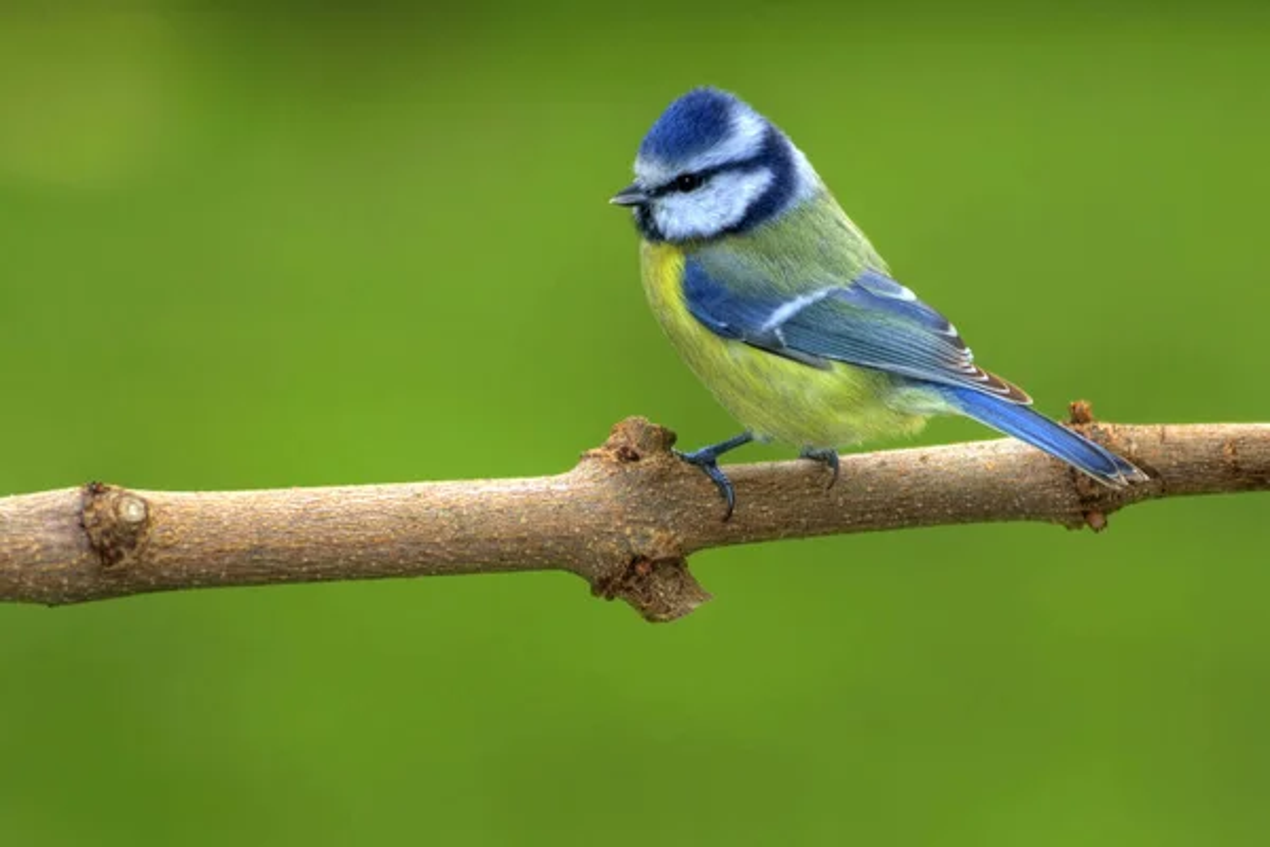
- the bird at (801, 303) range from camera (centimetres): 44.0
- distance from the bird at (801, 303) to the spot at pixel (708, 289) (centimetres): 1.8
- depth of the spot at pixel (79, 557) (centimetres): 35.9
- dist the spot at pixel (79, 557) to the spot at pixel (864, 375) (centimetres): 15.0
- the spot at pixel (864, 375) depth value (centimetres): 43.5
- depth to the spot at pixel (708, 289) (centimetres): 43.8
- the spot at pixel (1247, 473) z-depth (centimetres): 39.5
